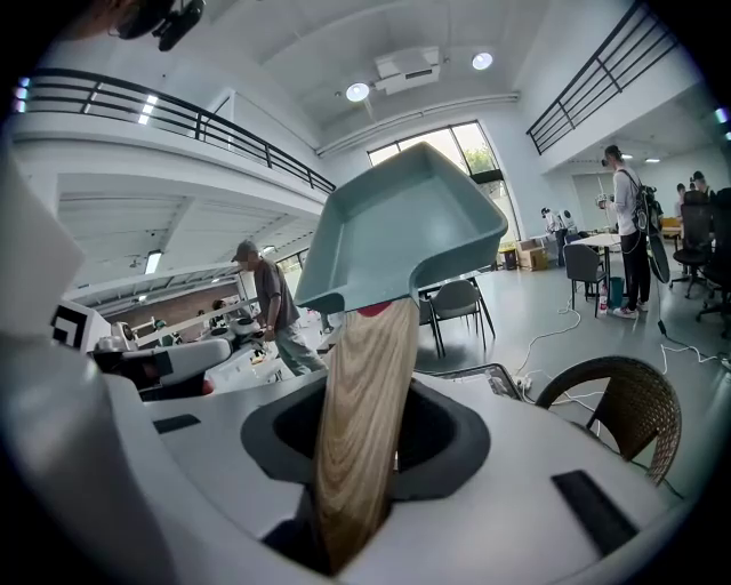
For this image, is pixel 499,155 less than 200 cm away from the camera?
no

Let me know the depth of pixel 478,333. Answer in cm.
187.6

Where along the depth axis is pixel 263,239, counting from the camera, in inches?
143.3

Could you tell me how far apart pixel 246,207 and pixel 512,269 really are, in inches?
234.8

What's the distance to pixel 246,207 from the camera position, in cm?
241.8

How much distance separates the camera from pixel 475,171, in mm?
3671

